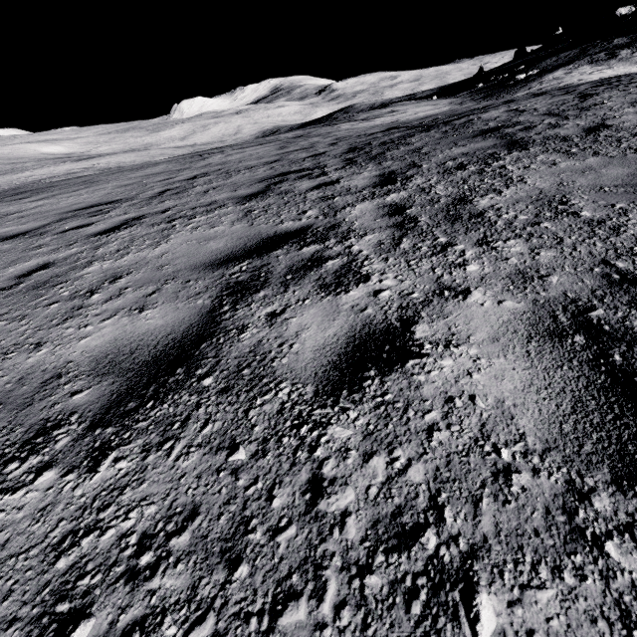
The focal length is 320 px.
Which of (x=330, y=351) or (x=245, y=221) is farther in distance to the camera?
(x=245, y=221)

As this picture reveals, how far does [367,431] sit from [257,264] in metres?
1.94

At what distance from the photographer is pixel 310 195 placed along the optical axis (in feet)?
15.0

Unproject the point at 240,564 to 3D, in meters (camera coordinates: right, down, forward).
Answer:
(-0.24, 0.74, 0.96)

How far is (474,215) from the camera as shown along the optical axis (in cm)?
295

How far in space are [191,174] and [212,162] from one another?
7.50 feet

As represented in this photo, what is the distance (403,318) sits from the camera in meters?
1.84

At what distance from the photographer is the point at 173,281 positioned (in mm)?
2777

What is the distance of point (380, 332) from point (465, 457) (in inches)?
30.7

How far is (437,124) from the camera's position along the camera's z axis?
28.8 feet

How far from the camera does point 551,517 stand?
94cm

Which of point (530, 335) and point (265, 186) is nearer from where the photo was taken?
point (530, 335)

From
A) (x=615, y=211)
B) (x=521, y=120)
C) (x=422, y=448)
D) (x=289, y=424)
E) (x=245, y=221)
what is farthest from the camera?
(x=521, y=120)

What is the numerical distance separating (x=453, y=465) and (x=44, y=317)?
311 centimetres

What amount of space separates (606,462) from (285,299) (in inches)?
70.0

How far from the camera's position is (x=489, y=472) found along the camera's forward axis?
3.51ft

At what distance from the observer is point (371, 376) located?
1.51 m

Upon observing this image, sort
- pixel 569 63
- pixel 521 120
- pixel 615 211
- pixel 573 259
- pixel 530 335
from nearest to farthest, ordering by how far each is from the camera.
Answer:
pixel 530 335 → pixel 573 259 → pixel 615 211 → pixel 521 120 → pixel 569 63

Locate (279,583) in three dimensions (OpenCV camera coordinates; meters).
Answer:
(-0.11, 0.76, 0.91)

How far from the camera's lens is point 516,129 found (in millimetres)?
5867

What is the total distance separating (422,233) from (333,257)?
0.83 meters

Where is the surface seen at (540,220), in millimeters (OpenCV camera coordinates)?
(1818, -801, 2604)

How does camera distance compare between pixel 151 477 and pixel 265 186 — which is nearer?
pixel 151 477
